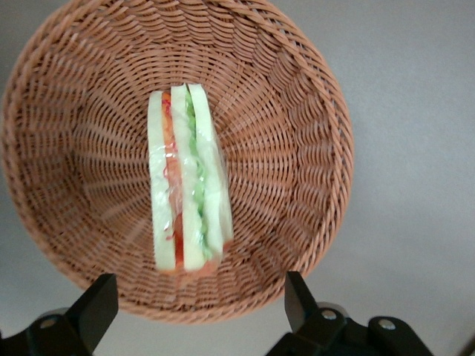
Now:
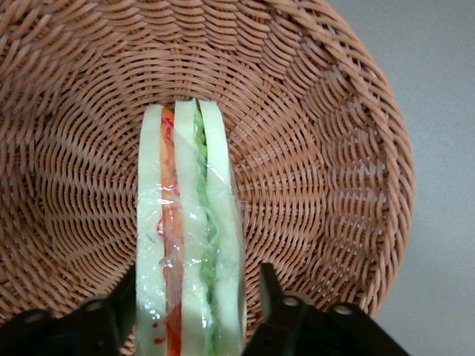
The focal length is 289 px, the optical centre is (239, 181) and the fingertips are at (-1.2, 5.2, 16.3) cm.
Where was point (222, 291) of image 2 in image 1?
[208, 208]
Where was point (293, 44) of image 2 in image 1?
[253, 35]
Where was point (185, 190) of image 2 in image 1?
[181, 147]
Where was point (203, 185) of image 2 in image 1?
[193, 142]
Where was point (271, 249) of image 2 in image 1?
[256, 197]
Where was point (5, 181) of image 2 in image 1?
[54, 159]
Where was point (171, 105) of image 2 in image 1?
[169, 90]
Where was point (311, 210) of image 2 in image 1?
[284, 163]
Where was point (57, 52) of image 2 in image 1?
[83, 59]
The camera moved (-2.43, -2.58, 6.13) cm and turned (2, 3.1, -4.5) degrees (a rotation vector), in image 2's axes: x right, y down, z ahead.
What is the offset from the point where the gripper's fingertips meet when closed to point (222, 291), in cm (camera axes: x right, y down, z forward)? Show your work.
In image 1: (208, 208)
Lens distortion: small
With the camera's turn undone = (208, 208) rotated by (-2, -3.1, 4.5) degrees = (189, 215)
Shift in y = 215 - 291 = -76 px
Pixels from centre = 215 - 181 = 34 px
Depth = (focal length × move down - pixels from centre × move ahead) / shift = (289 × (-2.58) - 34 × 6.13) / (-76) = (-745.62 - 208.42) / (-76) = -954.04 / (-76) = 12.6 cm
Right of the camera = (x - centre x) × depth / focal length = (222 - 239) × 12.6 / 289 = -0.7 cm
Down from the camera = (y - centre y) × depth / focal length = (291 - 181) × 12.6 / 289 = 4.8 cm
From the fingertips = (right, down, depth) - fingertips = (-0.7, 4.8, 12.6) - (-1.2, 5.2, 16.3) = (0.5, -0.4, -3.7) cm
Is that point where the fingertips would close? maybe
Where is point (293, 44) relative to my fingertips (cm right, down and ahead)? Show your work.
In image 1: (253, 35)
Lens distortion: small
With the camera's turn undone = (253, 35) rotated by (-2, -3.1, 4.5) degrees = (248, 49)
Shift in x = 248 - 293 = -45 px
Pixels from centre = 248 - 239 = 9 px
Depth = (focal length × move right - pixels from centre × move ahead) / shift = (289 × (-2.43) - 9 × 6.13) / (-45) = (-702.27 - 55.17) / (-45) = -757.44 / (-45) = 16.8 cm
Right of the camera = (x - centre x) × depth / focal length = (293 - 239) × 16.8 / 289 = 3.1 cm
Down from the camera = (y - centre y) × depth / focal length = (44 - 181) × 16.8 / 289 = -8.0 cm
From the fingertips = (right, down, depth) - fingertips = (3.1, -8.0, 16.8) - (-1.2, 5.2, 16.3) = (4.3, -13.2, 0.5) cm
Is that point where the fingertips would close? no
